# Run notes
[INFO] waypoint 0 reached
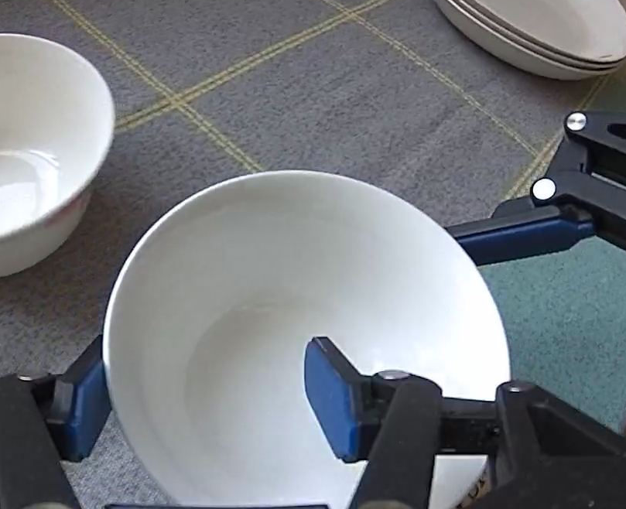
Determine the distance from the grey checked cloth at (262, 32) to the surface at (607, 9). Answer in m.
0.290m
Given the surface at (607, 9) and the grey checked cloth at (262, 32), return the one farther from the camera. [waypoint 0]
The surface at (607, 9)
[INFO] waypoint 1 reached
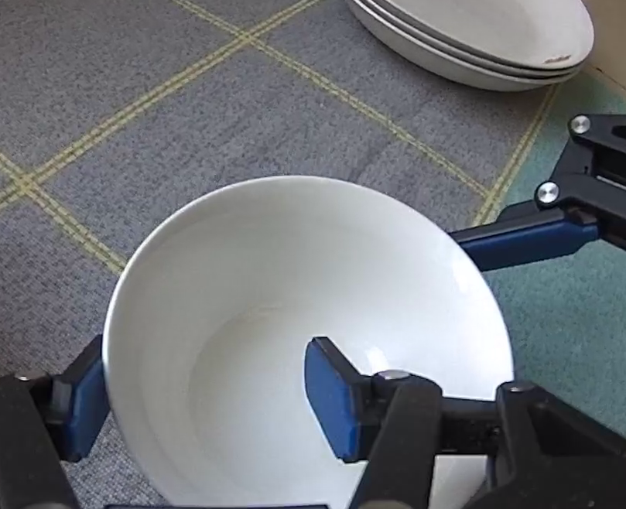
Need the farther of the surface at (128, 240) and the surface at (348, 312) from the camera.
The surface at (128, 240)
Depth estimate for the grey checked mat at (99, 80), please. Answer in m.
0.257m
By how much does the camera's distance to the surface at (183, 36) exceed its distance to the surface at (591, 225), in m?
0.132m
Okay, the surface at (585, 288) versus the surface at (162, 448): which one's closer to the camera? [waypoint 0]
The surface at (162, 448)
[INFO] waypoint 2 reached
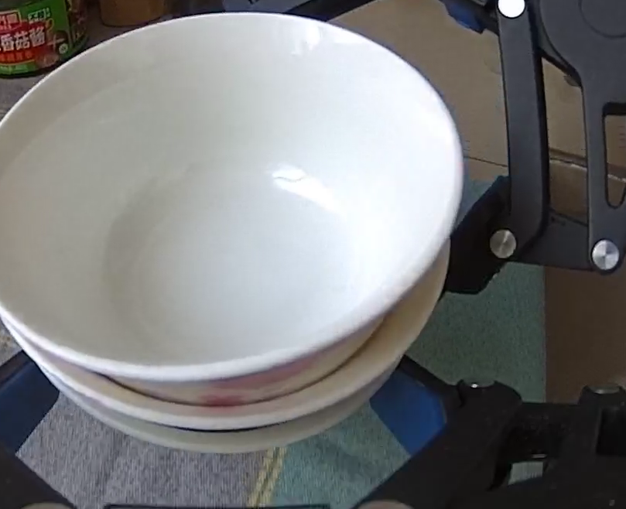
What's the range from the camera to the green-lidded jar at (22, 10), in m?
0.328m
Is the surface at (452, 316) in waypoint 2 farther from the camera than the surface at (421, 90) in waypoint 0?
No
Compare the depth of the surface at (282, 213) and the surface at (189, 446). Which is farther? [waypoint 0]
The surface at (282, 213)
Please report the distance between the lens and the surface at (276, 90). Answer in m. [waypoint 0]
0.305m
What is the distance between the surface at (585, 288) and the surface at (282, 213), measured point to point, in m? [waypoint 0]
0.191m
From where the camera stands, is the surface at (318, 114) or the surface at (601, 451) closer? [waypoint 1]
The surface at (601, 451)
